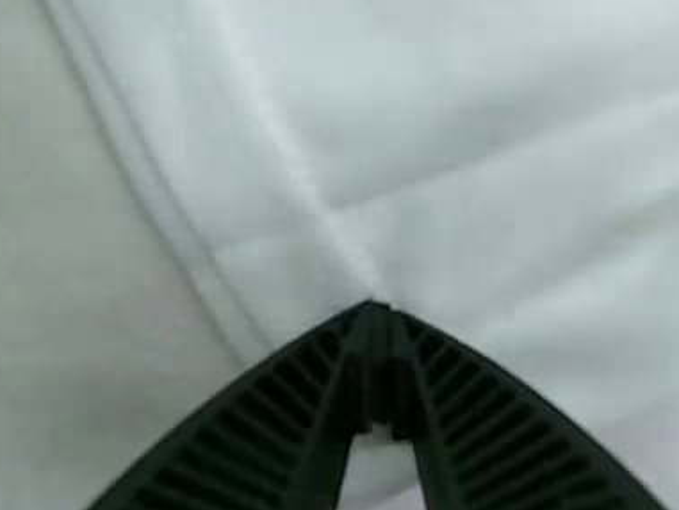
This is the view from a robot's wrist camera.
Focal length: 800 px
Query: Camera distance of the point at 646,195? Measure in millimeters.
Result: Close to 124 millimeters.
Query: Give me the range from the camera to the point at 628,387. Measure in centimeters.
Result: Looks like 13.0 centimeters.
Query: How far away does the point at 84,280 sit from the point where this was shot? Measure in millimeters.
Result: Roughly 130 millimeters from the viewpoint.
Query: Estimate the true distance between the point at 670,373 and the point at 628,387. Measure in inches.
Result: roughly 0.3 inches
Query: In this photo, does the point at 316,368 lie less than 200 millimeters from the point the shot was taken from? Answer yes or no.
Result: Yes.
